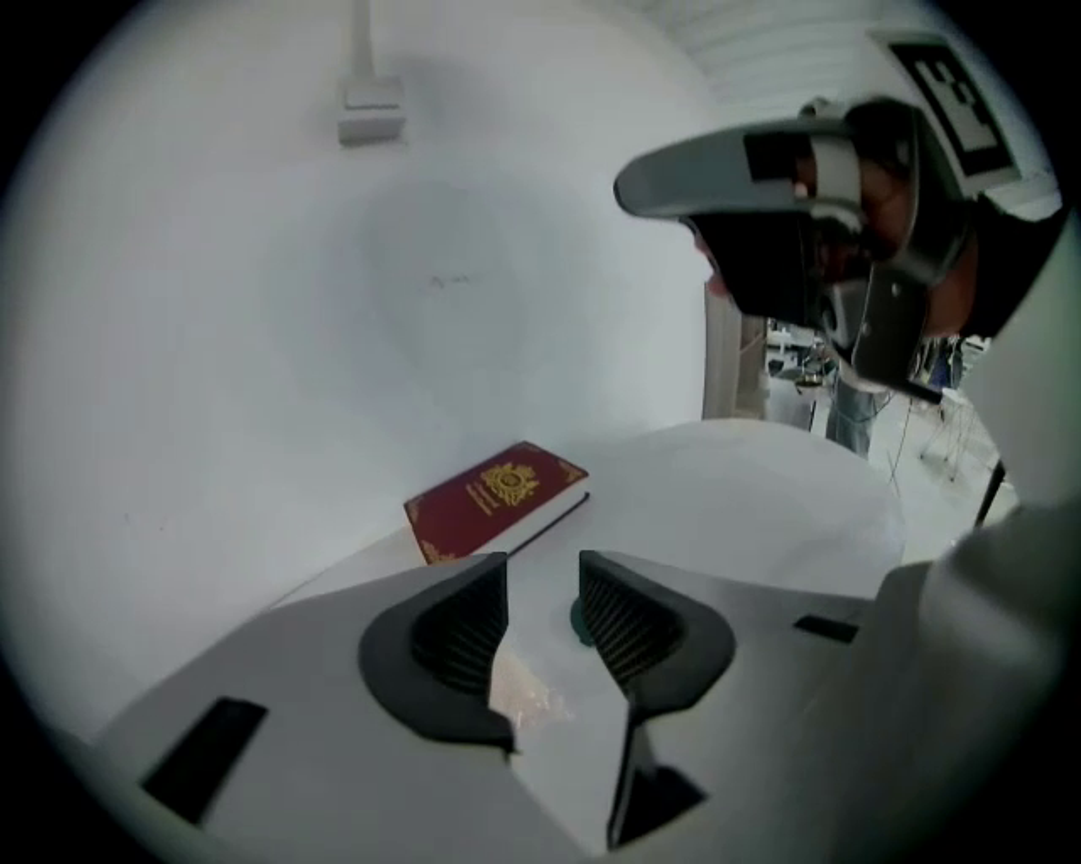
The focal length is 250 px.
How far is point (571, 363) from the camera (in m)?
0.47
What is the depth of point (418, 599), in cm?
6.7
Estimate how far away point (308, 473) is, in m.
0.25
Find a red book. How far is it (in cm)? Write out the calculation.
Position in the image: (509, 500)
Opposite edges: (421, 547), (576, 466)
Span in pixels = √((576 - 421)² + (547 - 466)²) = 175 px
Physical span ≈ 21.8 cm
Depth = focal length × physical span / span in pixels = 250 × 21.8 / 175 = 31.1 cm
